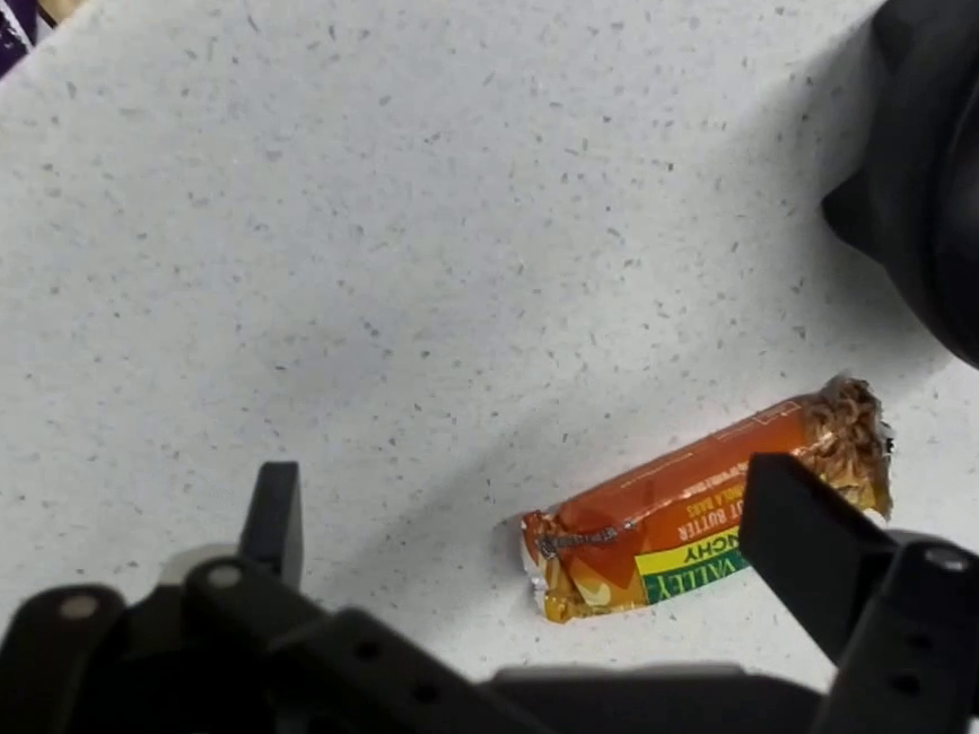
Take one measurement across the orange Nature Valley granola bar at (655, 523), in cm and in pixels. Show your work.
Actual size ≈ 12.5 cm
Edge pixels: (527, 571), (892, 435)
Size in pixels = √((892 − 527)² + (571 − 435)²) = 390 px
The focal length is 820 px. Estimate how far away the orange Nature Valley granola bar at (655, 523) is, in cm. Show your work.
Depth = focal length × actual size ÷ size in pixels = 820 × 12.5 ÷ 390 = 26.3 cm
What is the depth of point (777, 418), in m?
0.27
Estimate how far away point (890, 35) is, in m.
0.22
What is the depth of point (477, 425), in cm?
26.0
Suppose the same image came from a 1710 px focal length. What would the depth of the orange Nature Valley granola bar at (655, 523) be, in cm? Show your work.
Depth = focal length × actual size ÷ size in pixels = 1710 × 12.5 ÷ 390 = 54.8 cm
